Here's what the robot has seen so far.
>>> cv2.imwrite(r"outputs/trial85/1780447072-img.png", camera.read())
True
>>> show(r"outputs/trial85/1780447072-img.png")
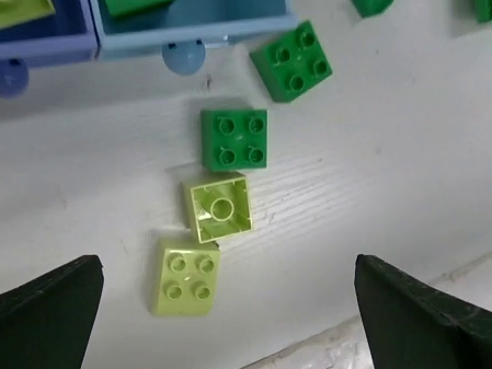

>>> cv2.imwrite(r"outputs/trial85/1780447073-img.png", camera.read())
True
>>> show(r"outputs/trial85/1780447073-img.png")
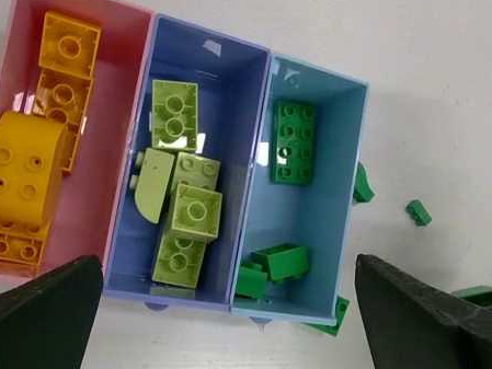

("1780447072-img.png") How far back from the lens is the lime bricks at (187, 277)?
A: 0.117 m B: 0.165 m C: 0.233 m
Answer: C
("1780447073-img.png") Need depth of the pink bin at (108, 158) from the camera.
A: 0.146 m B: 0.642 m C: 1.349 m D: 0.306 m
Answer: D
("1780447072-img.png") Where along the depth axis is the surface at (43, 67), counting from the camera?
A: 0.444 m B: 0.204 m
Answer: B
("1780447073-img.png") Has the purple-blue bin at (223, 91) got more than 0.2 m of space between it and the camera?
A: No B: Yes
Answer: B
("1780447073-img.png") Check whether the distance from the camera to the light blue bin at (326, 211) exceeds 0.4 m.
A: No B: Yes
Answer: A
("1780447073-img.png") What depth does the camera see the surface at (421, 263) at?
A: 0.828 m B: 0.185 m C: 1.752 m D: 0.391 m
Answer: D
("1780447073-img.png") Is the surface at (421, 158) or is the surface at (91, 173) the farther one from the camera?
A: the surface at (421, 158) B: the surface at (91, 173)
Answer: A
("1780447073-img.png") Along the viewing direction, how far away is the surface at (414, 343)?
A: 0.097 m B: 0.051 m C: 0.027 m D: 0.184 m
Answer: A
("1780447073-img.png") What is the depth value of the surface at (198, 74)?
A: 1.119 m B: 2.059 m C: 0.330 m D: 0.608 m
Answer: C
